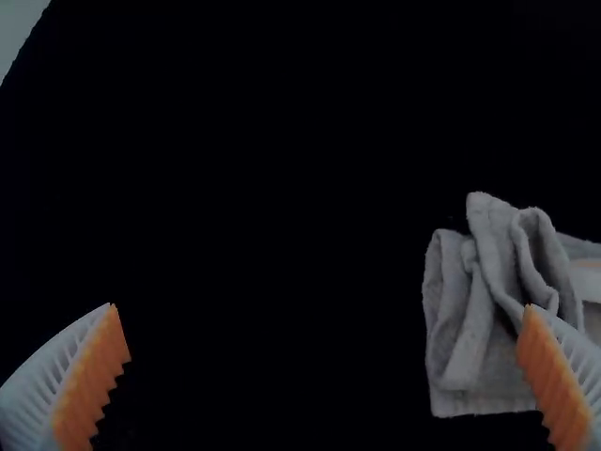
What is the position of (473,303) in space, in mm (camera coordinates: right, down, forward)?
(63, 29, 214)

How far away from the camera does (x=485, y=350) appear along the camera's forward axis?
0.212 metres

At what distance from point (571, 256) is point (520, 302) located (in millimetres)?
105

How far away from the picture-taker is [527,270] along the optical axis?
20.4cm

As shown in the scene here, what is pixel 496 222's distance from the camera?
0.745 ft

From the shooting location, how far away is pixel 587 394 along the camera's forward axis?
0.089 m

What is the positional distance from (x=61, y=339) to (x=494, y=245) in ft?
0.599

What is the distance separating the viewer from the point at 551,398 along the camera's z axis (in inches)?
3.99

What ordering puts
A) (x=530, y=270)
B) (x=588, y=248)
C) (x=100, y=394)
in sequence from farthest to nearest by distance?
(x=588, y=248) → (x=530, y=270) → (x=100, y=394)

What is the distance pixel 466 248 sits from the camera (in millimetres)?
232

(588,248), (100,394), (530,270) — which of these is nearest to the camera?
(100,394)

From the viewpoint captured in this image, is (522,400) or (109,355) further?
(522,400)

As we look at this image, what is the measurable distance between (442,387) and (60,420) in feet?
0.530

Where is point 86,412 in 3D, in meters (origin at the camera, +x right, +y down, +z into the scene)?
(-0.053, 0.039, 0.096)

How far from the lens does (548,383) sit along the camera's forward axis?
0.104m

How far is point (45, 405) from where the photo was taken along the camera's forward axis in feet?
0.275

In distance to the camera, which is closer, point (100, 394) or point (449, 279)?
point (100, 394)

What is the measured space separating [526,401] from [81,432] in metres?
0.202

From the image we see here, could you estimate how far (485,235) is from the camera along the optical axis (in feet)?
0.740

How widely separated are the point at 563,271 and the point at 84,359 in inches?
7.68

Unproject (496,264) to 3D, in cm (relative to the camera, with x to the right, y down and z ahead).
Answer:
(7.4, 1.3, 21.7)

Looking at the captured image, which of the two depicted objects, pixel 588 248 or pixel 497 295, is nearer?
pixel 497 295

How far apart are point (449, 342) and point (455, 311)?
1.5cm
